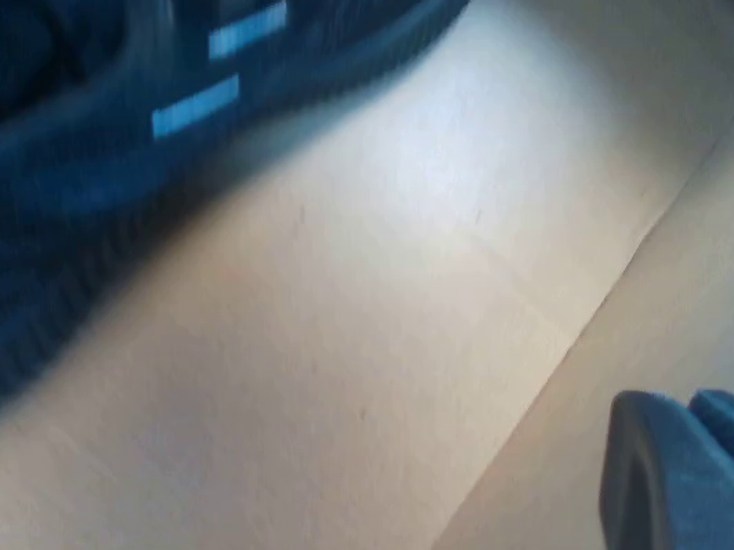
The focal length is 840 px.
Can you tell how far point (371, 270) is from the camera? About 9.9 inches
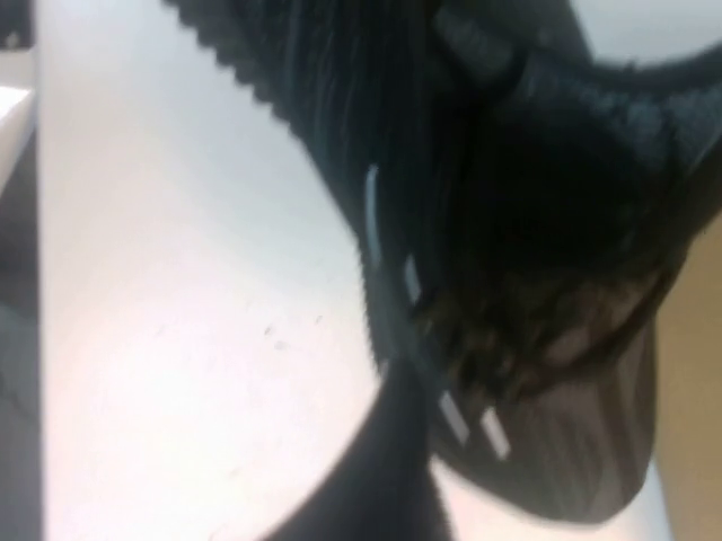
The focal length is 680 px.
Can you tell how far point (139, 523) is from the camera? About 14.4 inches
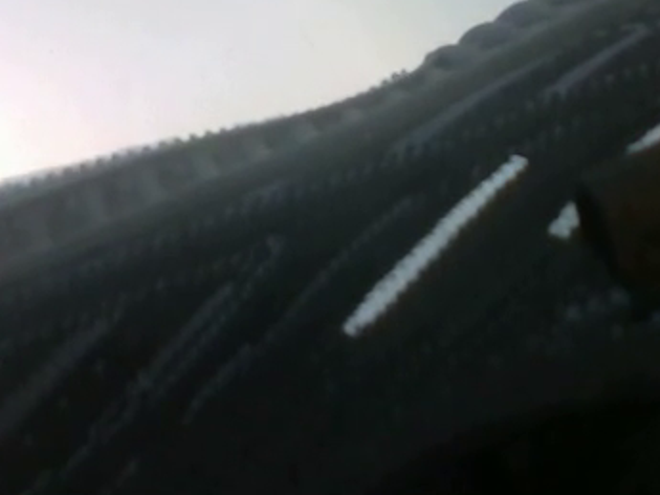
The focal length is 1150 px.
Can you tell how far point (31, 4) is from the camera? About 16.0 inches
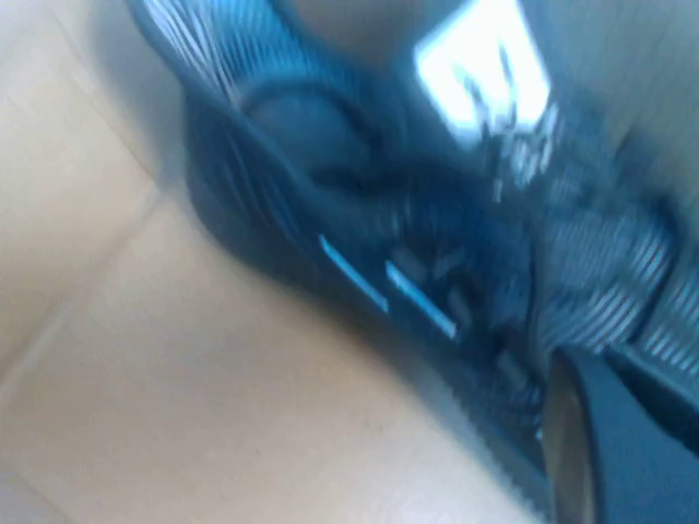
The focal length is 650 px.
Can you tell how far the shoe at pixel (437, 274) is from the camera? About 9.1 inches
